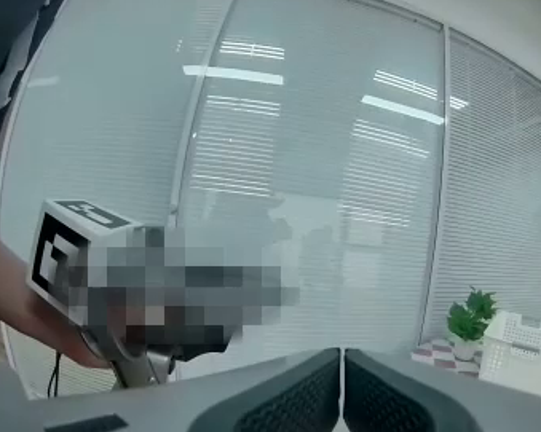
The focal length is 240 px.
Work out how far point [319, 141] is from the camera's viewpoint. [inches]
Maybe 37.7 in.
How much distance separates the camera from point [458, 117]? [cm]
The camera is 91.7 cm from point [458, 117].
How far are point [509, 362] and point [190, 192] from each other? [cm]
Looks like 122.7 cm.
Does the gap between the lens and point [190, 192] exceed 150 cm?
No.
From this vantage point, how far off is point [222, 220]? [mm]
973 mm.
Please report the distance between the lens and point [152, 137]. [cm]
Depth: 99.7 cm.
